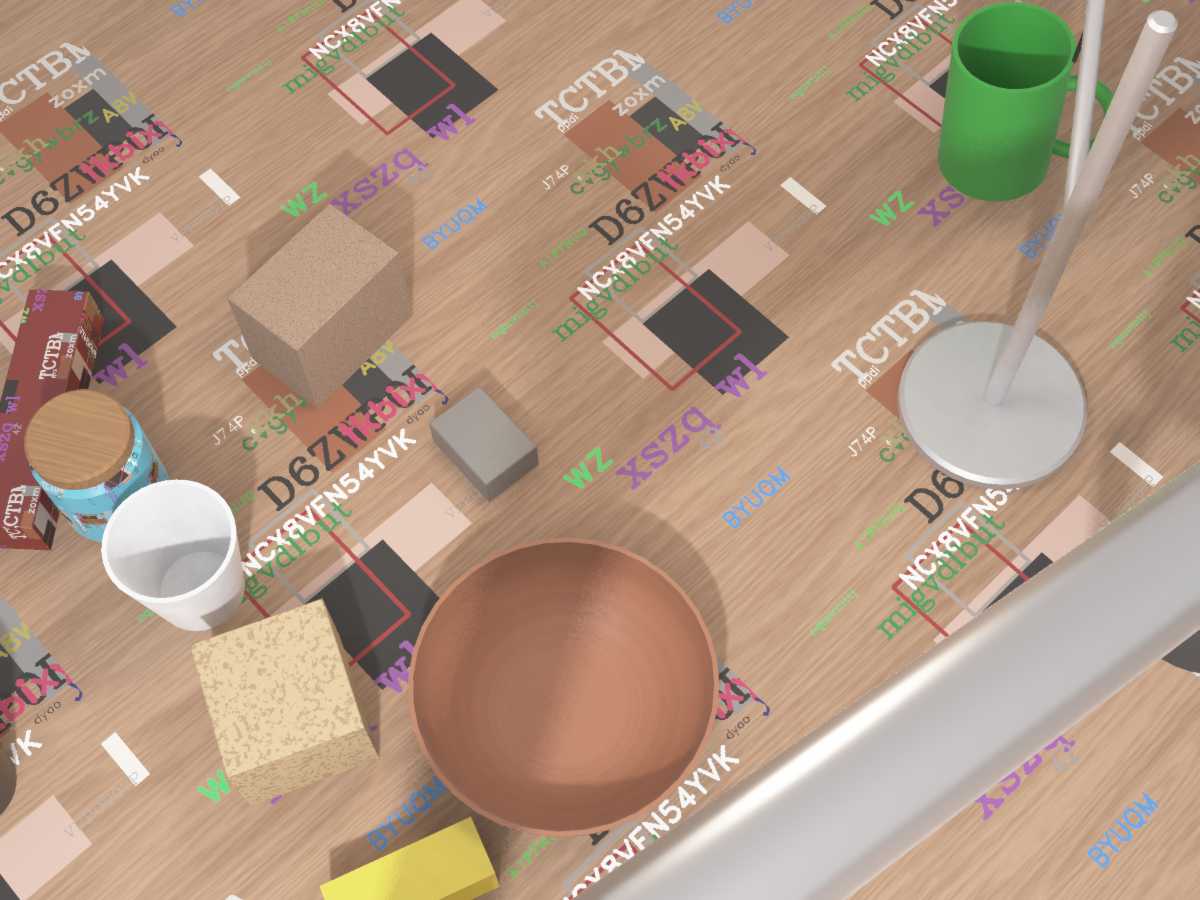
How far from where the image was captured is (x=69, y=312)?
1.096 m

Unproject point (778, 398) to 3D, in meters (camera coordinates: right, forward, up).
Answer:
(0.126, 1.103, 0.036)

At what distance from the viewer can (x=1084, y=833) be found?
964mm

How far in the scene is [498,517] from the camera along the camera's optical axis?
106.4 centimetres

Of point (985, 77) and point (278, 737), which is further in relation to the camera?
point (985, 77)

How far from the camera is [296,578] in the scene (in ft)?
3.430

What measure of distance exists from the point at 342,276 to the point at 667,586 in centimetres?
30.4

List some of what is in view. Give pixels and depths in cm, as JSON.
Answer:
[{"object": "box", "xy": [31, 381], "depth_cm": 107.2}]

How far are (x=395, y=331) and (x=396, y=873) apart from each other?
39.6 cm

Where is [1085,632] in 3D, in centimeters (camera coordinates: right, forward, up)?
(16.5, 53.1, -6.2)

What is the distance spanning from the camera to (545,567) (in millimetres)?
1011

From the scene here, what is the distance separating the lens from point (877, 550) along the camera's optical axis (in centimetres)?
105.1

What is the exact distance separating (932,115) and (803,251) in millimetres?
165

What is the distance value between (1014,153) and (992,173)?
0.024 metres

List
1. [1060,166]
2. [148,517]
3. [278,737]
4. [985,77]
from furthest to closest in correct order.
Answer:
[1060,166], [985,77], [148,517], [278,737]

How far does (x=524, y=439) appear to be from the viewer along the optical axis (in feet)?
3.472

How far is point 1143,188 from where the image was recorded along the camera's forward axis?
46.51 inches

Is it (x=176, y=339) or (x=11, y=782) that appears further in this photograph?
(x=176, y=339)
